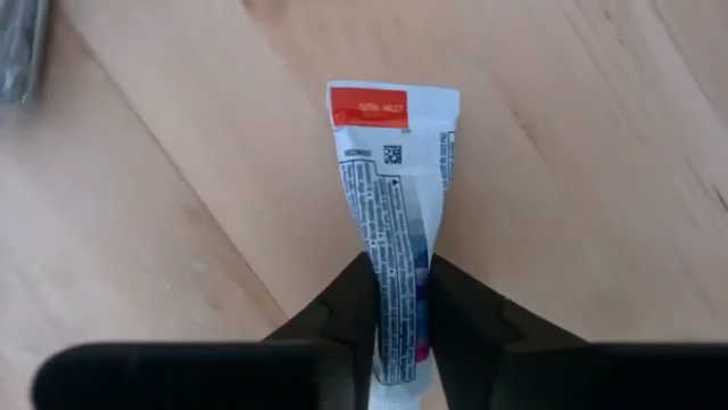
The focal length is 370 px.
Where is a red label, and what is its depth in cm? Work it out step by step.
Position in the image: (365, 107)
Edge pixels: (333, 106), (407, 109)
Apparent size = √((407 − 333)² + (109 − 106)²) = 74 px
Physical size ≈ 1.9 cm
Depth = focal length × physical size ÷ apparent size = 370 × 1.9 ÷ 74 = 9.5 cm
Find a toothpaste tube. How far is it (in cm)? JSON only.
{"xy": [393, 119], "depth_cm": 9.5}
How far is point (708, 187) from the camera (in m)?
0.11
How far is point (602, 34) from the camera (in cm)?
10.3
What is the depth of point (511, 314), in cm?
6.8
